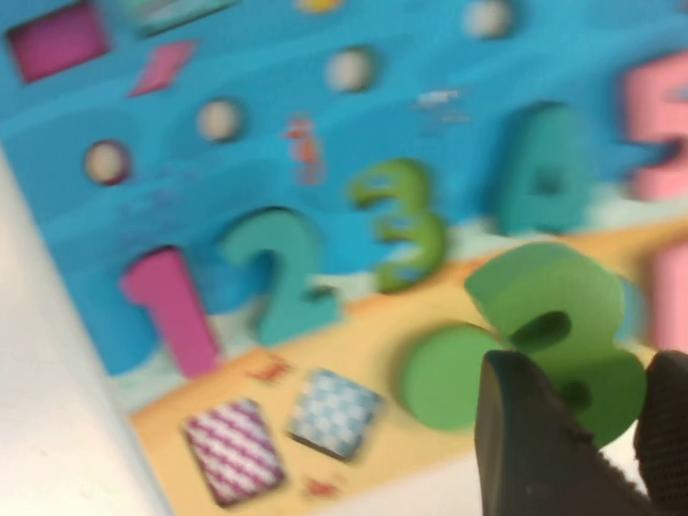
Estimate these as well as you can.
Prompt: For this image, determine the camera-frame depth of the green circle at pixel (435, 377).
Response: 215 mm.

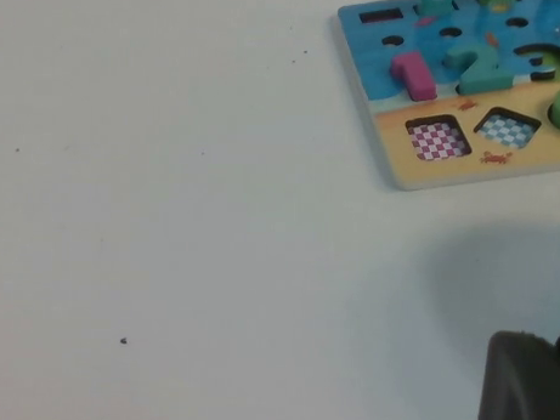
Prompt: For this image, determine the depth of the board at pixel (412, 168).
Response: 345 mm.

